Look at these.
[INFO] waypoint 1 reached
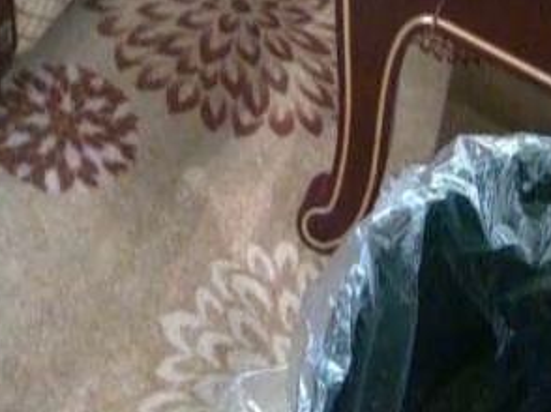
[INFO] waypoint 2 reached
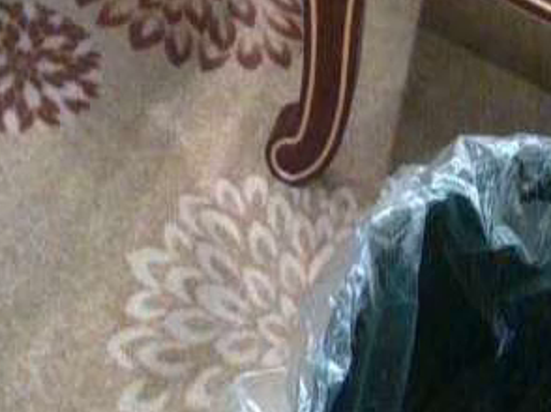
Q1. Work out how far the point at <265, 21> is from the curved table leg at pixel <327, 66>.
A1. 332 millimeters

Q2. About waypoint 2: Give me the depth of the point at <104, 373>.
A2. 654 millimeters

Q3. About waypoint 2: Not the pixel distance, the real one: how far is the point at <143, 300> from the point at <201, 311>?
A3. 69 millimeters

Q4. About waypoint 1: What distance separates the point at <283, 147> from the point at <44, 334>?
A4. 434 millimeters

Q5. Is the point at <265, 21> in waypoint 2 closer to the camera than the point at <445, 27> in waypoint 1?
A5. No

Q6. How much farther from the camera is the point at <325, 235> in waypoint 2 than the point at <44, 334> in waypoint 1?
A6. 117 millimeters

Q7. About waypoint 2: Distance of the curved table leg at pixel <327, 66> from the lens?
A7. 743 millimeters

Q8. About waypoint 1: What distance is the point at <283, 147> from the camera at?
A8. 978 millimeters

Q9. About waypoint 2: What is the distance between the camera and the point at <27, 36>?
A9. 893 millimeters

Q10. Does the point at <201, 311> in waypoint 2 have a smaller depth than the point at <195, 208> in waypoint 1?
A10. Yes

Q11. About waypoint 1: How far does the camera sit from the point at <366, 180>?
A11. 784 millimeters

